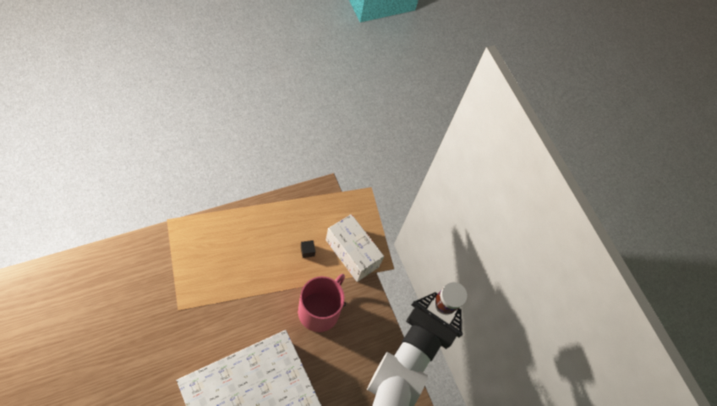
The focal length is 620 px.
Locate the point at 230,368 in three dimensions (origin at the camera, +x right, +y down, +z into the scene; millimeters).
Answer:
(-249, 321, 1198)

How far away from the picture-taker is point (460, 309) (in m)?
1.25

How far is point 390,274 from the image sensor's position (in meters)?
2.19

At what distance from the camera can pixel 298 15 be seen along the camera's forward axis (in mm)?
2666

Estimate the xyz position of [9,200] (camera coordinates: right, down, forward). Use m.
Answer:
(-1.202, -0.007, 2.126)

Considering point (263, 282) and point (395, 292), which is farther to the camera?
point (395, 292)

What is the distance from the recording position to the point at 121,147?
7.456ft

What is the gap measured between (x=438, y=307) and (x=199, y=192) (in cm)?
125.1

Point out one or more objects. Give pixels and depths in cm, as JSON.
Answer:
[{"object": "box", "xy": [354, 247], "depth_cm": 135.4}, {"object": "bottle", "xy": [450, 299], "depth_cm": 120.6}, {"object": "cube", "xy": [308, 249], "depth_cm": 138.1}, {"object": "mug", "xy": [321, 303], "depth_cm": 135.6}]

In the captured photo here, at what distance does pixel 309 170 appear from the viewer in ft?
7.65

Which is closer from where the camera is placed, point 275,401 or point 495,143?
point 275,401

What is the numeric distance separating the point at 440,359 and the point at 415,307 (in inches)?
35.99

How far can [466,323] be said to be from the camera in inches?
71.60

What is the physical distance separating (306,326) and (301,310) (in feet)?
0.19

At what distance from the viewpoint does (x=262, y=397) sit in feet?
3.88

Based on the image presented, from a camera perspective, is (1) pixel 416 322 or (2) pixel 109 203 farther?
(2) pixel 109 203

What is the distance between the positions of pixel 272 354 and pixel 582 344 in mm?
634

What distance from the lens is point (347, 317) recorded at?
1.35m
